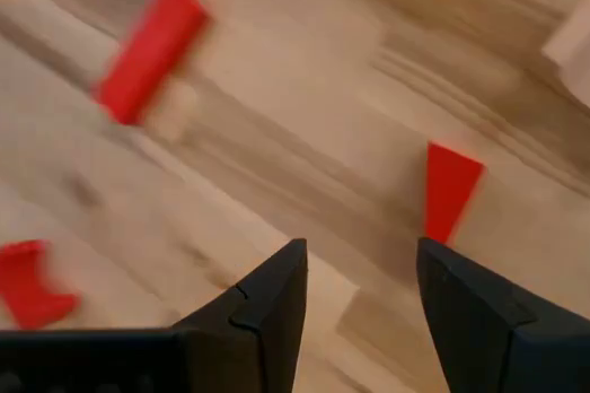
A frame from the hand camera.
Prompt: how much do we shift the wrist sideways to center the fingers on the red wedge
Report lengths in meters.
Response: 0.047 to the right

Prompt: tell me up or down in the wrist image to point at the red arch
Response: down

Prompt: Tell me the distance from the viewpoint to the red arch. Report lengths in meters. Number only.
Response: 0.267

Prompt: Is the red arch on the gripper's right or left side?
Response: left

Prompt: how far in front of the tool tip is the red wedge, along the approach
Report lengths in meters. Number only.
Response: 0.073

